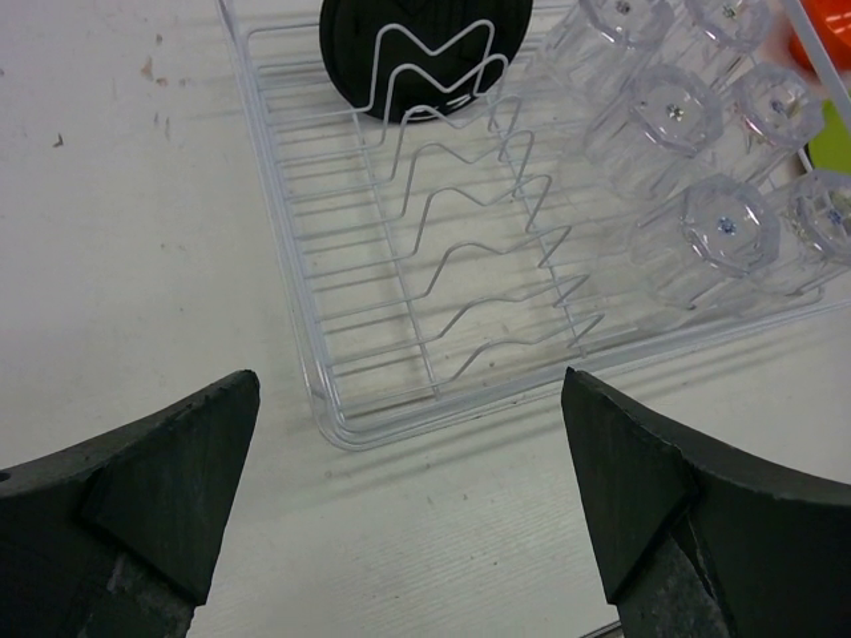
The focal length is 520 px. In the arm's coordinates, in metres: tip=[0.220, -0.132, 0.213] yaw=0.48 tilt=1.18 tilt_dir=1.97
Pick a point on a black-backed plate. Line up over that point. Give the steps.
Black-backed plate: pixel (350, 23)
Spot straight below the gripper: (359, 460)
Gap right in the image ≈ -0.024 m
Gap up in the image ≈ 0.256 m
Image right, in the arm's axes = (cos(yaw), sin(yaw)) = (cos(0.48), sin(0.48)) = (0.887, 0.462)
Image up, in the arm's axes = (-sin(yaw), cos(yaw)) = (-0.462, 0.887)
Move = gap right · image right + gap up · image up = -0.024 · (0.887, 0.462) + 0.256 · (-0.462, 0.887) = (-0.140, 0.216) m
New position = tip + move = (0.220, -0.132) + (-0.140, 0.216) = (0.080, 0.084) m
Length of the move = √((-0.140)² + 0.216²) = 0.257 m
Lined up before the move (within 0.02 m)? 0.257 ≥ 0.02, so no
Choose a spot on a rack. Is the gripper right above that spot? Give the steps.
Rack: pixel (456, 269)
Spot straight below the gripper: (359, 460)
Gap right in the image ≈ 0.065 m
Gap up in the image ≈ 0.138 m
Image right, in the arm's axes = (cos(yaw), sin(yaw)) = (cos(0.48), sin(0.48)) = (0.887, 0.462)
Image up, in the arm's axes = (-sin(yaw), cos(yaw)) = (-0.462, 0.887)
Move = gap right · image right + gap up · image up = 0.065 · (0.887, 0.462) + 0.138 · (-0.462, 0.887) = (-0.006, 0.152) m
New position = tip + move = (0.220, -0.132) + (-0.006, 0.152) = (0.214, 0.020) m
Length of the move = √((-0.006)² + 0.152²) = 0.152 m
Lined up (within 0.02 m)? 0.152 ≥ 0.02, so no
